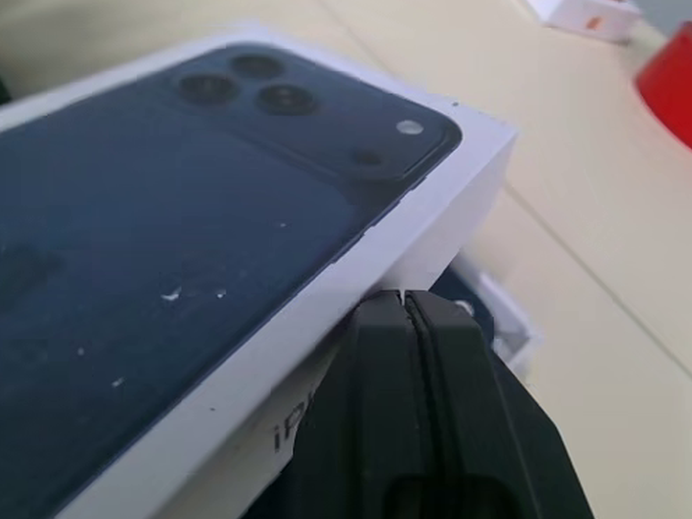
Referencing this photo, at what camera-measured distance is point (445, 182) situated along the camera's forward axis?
11.9 cm

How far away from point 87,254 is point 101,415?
0.029 m

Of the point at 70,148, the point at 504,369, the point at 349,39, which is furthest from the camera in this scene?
the point at 349,39

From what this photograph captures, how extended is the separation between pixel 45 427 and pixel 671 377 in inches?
9.53

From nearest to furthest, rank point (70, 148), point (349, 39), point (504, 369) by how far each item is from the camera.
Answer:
point (504, 369) < point (70, 148) < point (349, 39)

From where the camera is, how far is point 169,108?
0.414 feet

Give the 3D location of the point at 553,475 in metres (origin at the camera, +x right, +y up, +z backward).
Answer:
(0.023, -0.024, -0.060)

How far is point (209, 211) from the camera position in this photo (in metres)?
0.100

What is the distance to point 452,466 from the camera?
0.059 metres

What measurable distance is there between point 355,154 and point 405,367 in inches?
2.45

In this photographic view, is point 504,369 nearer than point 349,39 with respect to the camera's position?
Yes

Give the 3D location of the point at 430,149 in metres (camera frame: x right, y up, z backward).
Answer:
(0.019, 0.025, -0.127)

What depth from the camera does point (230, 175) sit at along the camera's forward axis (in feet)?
0.357

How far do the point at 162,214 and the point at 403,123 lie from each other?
6.4cm

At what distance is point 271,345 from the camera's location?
8.3 cm

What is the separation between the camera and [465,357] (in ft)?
0.234

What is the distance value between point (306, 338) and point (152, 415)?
0.025 metres

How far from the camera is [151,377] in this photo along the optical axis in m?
0.076

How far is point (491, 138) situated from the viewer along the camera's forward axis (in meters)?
0.136

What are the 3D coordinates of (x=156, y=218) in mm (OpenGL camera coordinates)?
(-33, 7, -97)

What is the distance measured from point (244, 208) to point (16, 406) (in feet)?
0.159

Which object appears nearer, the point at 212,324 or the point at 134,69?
the point at 212,324

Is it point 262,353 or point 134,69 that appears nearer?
point 262,353
